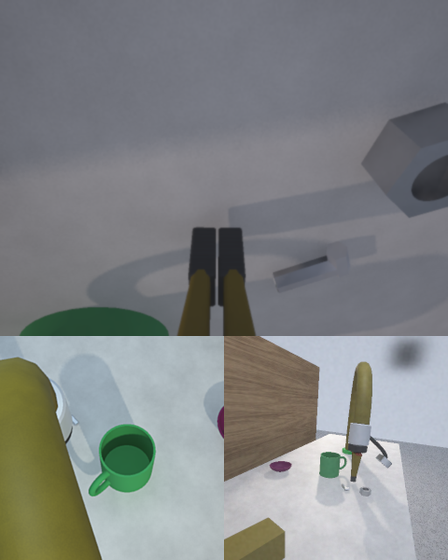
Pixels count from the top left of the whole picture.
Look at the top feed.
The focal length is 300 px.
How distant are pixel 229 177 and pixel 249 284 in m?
0.073

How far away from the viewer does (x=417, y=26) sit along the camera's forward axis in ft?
0.269

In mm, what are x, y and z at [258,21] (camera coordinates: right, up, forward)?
(9, 37, 76)

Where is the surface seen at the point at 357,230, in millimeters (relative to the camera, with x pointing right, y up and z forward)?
(60, -28, 137)

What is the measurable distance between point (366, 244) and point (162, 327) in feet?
0.378

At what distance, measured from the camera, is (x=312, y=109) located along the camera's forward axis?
0.094 meters

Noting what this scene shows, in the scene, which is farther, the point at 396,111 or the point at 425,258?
the point at 425,258

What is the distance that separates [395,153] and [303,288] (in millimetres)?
98

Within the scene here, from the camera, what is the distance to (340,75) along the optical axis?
0.088 metres

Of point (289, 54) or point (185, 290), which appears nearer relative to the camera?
point (289, 54)

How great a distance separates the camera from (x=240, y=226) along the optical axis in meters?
0.124

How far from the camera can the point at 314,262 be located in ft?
0.472

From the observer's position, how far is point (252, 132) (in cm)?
9.6

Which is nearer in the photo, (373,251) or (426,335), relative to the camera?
(373,251)

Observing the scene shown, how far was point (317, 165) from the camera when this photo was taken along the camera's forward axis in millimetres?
109

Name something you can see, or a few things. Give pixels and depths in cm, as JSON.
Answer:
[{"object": "nut", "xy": [408, 157], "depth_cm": 9.1}]

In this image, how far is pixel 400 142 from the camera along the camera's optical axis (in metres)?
0.094

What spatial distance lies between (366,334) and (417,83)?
0.638ft
